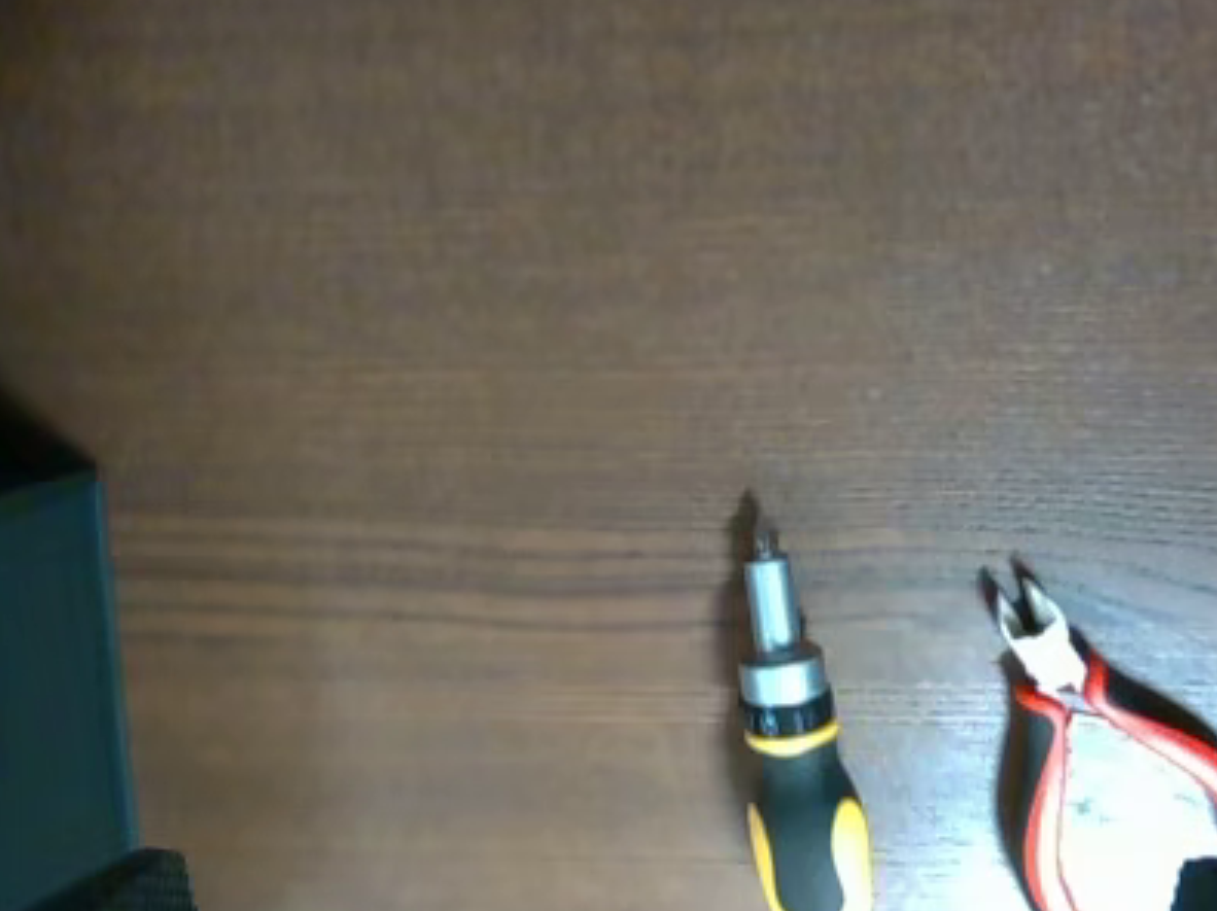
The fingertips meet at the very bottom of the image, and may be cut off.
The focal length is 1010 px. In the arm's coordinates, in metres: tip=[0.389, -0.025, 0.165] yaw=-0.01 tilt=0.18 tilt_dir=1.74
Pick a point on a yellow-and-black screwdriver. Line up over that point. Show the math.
Yellow-and-black screwdriver: pixel (807, 819)
Going straight down, the gripper lands at: (704, 507)
Offset right in the picture: about 0.027 m
Offset up in the picture: about -0.075 m
Picture right, in the arm's axes = (cos(yaw), sin(yaw)) = (cos(-0.01), sin(-0.01)) = (1.000, -0.010)
Picture up, in the arm's axes = (-sin(yaw), cos(yaw)) = (0.010, 1.000)
Move = offset right * picture right + offset up * picture up = 0.027 * (1.000, -0.010) + (-0.075) * (0.010, 1.000) = (0.026, -0.075) m
Goal = tip + move = (0.389, -0.025) + (0.026, -0.075) = (0.415, -0.100) m
Distance to move = sqrt(0.026^2 + (-0.075)^2) = 0.079 m
Lined up to begin with (within 0.02 m)? 0.079 >= 0.02, so no
